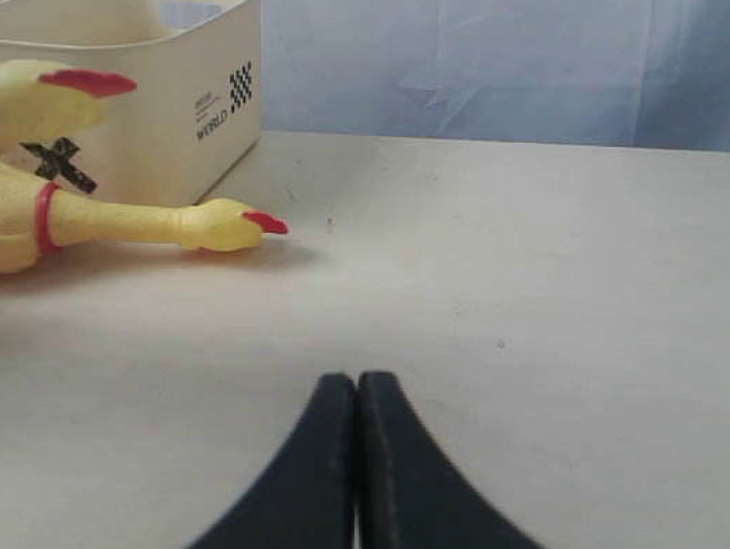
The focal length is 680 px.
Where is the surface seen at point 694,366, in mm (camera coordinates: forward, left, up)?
(411, -194, -54)

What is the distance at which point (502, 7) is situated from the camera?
71.7cm

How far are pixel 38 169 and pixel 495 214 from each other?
1.169 ft

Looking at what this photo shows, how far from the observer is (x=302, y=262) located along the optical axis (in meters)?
0.497

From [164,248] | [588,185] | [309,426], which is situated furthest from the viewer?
[588,185]

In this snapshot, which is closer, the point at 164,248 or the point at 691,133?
the point at 164,248

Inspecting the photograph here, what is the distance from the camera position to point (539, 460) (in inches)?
13.83

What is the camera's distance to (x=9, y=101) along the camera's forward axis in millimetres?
293

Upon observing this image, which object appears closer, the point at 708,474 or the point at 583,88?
the point at 708,474

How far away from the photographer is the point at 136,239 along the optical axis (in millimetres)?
480

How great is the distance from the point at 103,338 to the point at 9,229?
10.3 centimetres

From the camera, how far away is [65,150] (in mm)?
492

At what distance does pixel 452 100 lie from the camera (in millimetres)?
781

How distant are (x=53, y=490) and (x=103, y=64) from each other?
0.264 meters

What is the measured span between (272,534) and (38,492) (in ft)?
1.011

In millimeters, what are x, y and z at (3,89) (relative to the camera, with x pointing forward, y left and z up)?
(292, 156, 80)

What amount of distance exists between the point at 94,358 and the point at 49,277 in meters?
0.101

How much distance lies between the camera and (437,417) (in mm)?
373

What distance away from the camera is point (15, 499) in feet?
1.079

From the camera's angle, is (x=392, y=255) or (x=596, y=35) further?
(x=596, y=35)

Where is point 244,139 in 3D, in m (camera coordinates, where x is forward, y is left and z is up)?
(0.629, 0.112, 0.126)

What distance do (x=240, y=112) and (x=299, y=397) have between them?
316 millimetres

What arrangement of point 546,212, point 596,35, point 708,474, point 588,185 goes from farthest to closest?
point 596,35, point 588,185, point 546,212, point 708,474
